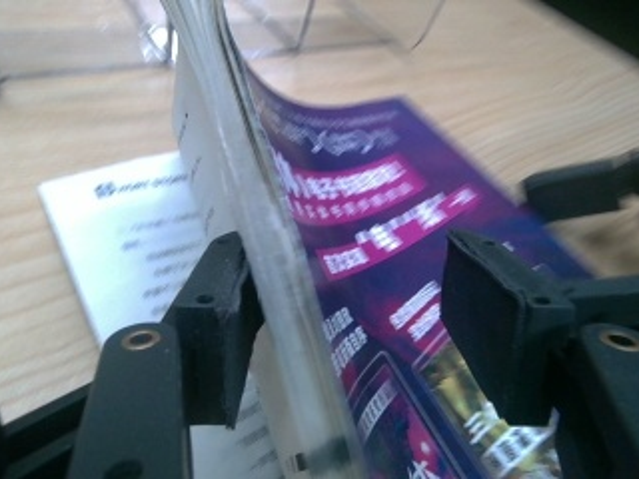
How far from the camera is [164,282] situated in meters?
0.141

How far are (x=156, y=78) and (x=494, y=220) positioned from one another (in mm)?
173

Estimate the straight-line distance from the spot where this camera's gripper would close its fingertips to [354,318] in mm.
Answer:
30

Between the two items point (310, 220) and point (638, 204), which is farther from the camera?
point (638, 204)

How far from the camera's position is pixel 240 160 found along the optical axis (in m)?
0.091

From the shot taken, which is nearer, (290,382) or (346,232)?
(290,382)

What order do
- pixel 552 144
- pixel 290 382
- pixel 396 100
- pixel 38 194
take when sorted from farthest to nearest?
1. pixel 552 144
2. pixel 396 100
3. pixel 38 194
4. pixel 290 382

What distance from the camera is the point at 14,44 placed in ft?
0.654

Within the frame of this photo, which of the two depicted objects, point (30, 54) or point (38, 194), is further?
point (30, 54)

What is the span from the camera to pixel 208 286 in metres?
0.079

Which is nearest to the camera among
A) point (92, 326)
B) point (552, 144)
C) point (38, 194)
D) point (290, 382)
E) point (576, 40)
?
point (290, 382)

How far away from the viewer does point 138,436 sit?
5.1 cm

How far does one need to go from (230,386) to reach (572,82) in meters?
0.365

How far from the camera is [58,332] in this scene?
0.123 m

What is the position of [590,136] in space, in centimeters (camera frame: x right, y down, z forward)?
(17.5, -6.7, 28.4)

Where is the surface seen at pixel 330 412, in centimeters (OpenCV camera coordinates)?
(0.2, 3.5, 8.7)

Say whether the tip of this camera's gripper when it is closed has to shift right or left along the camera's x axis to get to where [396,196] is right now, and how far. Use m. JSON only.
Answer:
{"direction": "right", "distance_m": 0.025}

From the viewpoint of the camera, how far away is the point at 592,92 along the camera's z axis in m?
0.333

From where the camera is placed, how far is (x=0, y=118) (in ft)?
0.551

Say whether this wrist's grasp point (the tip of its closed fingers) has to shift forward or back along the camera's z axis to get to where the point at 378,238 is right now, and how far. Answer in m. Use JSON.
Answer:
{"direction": "forward", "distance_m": 0.050}

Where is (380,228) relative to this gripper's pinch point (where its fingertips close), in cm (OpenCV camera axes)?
(1.7, -1.1, 5.4)

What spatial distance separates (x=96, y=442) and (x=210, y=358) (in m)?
0.025

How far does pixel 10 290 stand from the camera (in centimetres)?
12.7

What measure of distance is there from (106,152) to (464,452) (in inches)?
6.45

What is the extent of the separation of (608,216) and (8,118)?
284mm

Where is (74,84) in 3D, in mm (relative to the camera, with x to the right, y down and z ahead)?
(-112, -71, 192)

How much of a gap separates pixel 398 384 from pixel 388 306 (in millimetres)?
27
